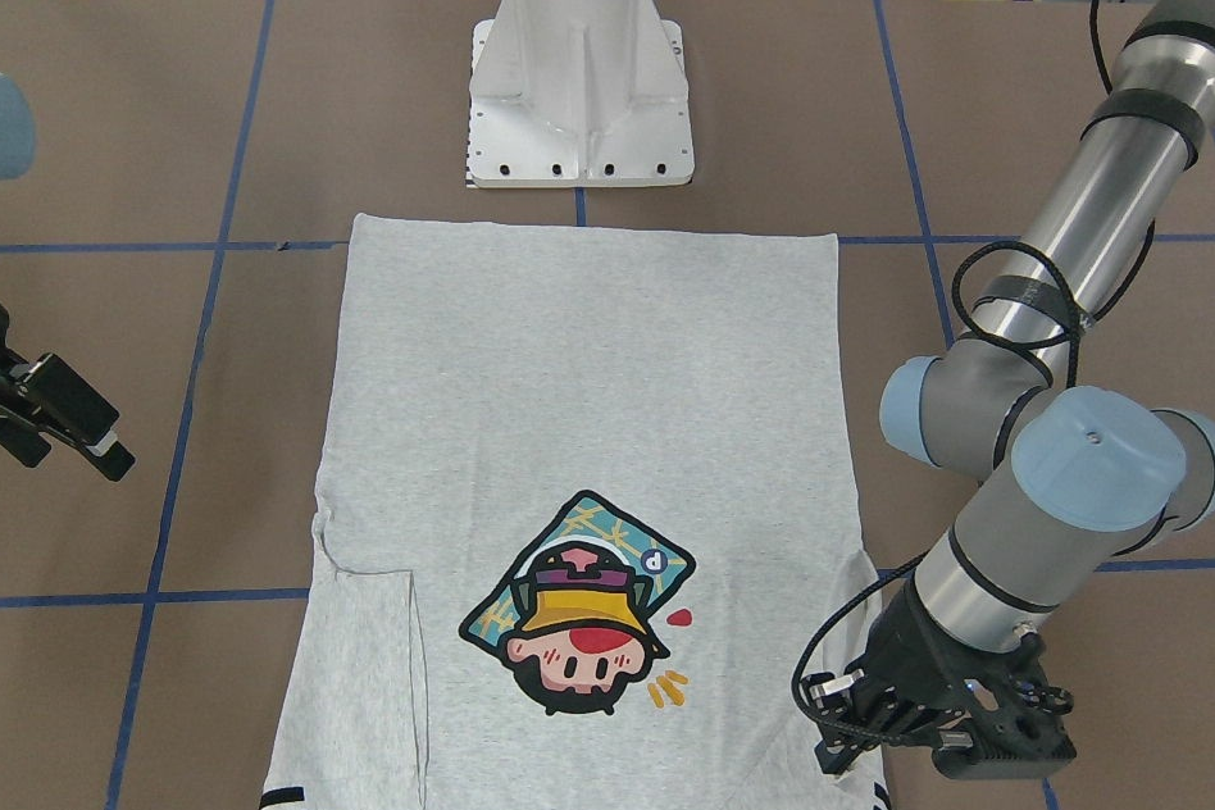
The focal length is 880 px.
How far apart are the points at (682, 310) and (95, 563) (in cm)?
62.5
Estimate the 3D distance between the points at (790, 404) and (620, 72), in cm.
42.2
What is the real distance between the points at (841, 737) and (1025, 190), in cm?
75.4
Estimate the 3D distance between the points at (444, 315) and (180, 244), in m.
0.31
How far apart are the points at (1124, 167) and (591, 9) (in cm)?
53.9
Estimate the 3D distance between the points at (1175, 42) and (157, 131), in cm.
104.5
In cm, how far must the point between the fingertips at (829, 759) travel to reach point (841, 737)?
4.7
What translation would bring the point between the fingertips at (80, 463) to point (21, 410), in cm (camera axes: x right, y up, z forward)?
1.1, 3.3, -7.6
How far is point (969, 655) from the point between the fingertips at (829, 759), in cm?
18.7
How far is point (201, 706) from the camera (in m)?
0.78
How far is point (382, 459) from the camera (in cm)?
87.5
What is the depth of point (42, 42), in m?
1.08
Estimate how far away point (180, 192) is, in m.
1.01
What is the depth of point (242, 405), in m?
0.89
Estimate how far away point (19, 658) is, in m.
0.78
